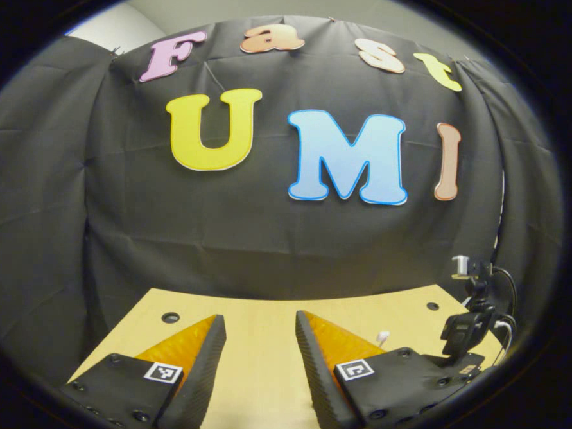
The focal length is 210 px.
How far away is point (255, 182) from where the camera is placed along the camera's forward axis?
2.090ft

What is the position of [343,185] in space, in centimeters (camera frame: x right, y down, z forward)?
(18.5, -10.7, 63.9)

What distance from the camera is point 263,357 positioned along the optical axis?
38.1cm

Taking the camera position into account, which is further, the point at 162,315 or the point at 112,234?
the point at 112,234

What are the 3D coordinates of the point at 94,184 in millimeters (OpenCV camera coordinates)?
(-796, -159, 573)

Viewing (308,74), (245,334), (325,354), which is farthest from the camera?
(308,74)

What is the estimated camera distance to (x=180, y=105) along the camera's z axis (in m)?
0.574

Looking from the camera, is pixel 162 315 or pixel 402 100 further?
pixel 402 100

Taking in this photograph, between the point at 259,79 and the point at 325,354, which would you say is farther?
the point at 259,79

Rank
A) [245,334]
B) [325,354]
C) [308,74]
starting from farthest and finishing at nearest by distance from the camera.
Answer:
[308,74], [245,334], [325,354]

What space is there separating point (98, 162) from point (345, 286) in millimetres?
1144

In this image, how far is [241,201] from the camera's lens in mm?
640

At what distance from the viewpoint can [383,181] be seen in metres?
0.635

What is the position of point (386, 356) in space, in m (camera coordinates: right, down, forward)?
(0.051, 0.074, 0.065)

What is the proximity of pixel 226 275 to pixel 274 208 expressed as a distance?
12.09 inches

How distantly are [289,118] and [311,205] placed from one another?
13.17 inches

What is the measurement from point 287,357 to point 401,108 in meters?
0.979

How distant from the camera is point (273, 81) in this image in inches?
23.10

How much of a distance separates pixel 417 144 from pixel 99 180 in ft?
4.167

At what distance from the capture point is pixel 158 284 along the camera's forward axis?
25.08 inches

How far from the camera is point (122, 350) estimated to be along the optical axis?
26.9 cm

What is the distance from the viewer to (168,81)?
55.6 centimetres

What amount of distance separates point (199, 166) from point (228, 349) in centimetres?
63.0
